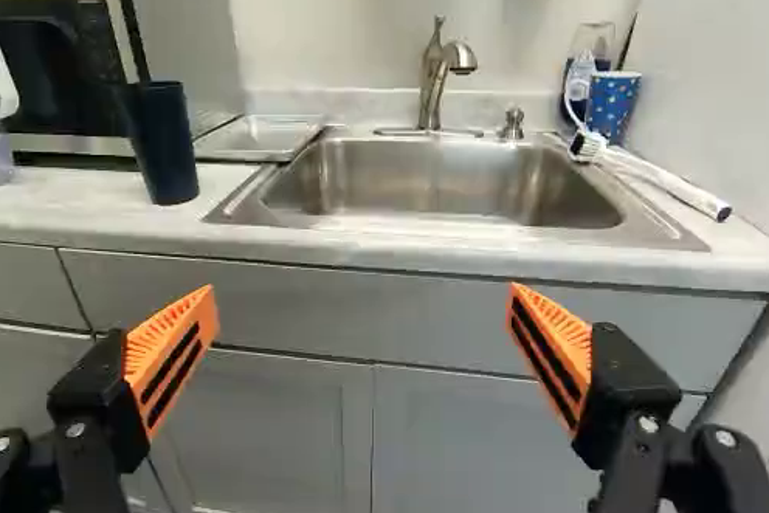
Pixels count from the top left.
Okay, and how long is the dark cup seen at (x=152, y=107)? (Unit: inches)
6.1
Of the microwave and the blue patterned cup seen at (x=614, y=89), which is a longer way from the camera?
blue patterned cup
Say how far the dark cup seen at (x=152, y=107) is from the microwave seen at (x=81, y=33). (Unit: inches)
9.3
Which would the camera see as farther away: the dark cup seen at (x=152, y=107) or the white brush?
white brush
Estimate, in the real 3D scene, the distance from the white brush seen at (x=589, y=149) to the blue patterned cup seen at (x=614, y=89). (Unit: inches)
6.2
